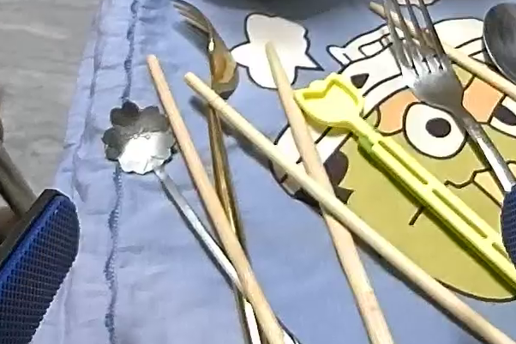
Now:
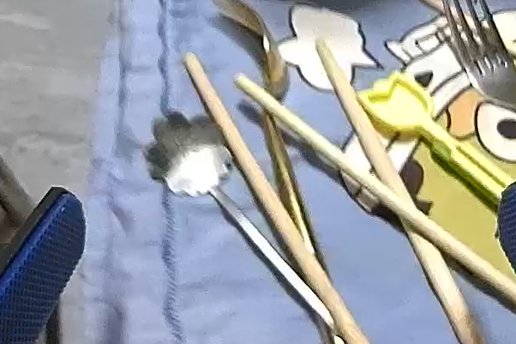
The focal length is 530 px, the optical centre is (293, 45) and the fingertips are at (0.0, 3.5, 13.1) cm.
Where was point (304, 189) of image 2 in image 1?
[236, 173]
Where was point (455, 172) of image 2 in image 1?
[377, 164]
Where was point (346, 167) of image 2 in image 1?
[274, 156]
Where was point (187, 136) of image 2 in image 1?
[139, 124]
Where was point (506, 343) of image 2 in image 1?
[404, 321]
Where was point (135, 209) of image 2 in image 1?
[91, 183]
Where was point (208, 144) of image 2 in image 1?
[157, 131]
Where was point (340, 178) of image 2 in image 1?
[269, 165]
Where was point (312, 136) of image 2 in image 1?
[247, 128]
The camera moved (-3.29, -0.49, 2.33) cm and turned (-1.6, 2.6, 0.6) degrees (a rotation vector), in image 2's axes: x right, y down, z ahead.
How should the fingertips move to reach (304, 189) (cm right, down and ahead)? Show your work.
In image 1: (236, 173)
Lens distortion: small
Corrected for the turn = (236, 173) rotated by (1.6, -2.6, -0.6) degrees = (213, 159)
Parallax in x = 213 − 304 = -91 px
Pixels from centre = 213 − 293 = -80 px
Depth = (focal length × move right − pixels from centre × move ahead) / parallax = (530 × (-3.29) − (-80) × 2.33) / (-91) = (-1743.7 − (-186.4)) / (-91) = -1557.3 / (-91) = 17.1 cm
Right of the camera = (x − centre x) × depth / focal length = (304 − 293) × 17.1 / 530 = 0.4 cm
Down from the camera = (y − centre y) × depth / focal length = (189 − 45) × 17.1 / 530 = 4.6 cm
From the fingertips = (right, down, depth) − fingertips = (0.4, 4.6, 17.1) − (0.0, 3.5, 13.1) = (0.4, 1.1, 4.0) cm
Would closing now pinch that exact spot? no
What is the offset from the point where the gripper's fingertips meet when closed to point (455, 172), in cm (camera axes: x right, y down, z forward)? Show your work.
In image 1: (377, 164)
Lens distortion: significant, but it mostly cancels in the depth
Corrected for the turn = (377, 164) rotated by (1.6, -2.6, -0.6) degrees = (353, 147)
Parallax in x = 353 − 455 = -102 px
Pixels from centre = 353 − 293 = 60 px
Depth = (focal length × move right − pixels from centre × move ahead) / parallax = (530 × (-3.29) − 60 × 2.33) / (-102) = (-1743.7 − 139.8) / (-102) = -1883.5 / (-102) = 18.5 cm
Right of the camera ≈ 6.0 cm
Down from the camera ≈ 4.7 cm
From the fingertips = (right, down, depth) − fingertips = (6.0, 4.7, 18.5) − (0.0, 3.5, 13.1) = (6.0, 1.2, 5.4) cm
Would closing now pinch that exact spot? no
